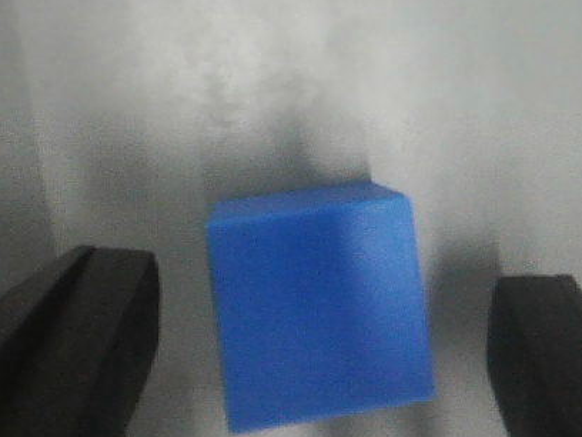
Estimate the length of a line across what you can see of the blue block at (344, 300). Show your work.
Actual size ≈ 3.3 cm
Edge pixels: (217, 318), (422, 289)
Apparent size = √((422 − 217)² + (318 − 289)²) = 207 px
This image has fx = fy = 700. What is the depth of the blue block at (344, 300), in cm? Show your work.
Distance from the camera = focal length × actual size / apparent size = 700 × 3.3 / 207 = 11.2 cm
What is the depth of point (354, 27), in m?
0.14
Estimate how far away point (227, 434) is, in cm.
13.9
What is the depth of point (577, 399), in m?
0.09
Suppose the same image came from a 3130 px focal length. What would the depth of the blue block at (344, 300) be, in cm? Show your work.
Distance from the camera = focal length × actual size / apparent size = 3130 × 3.3 / 207 = 49.9 cm
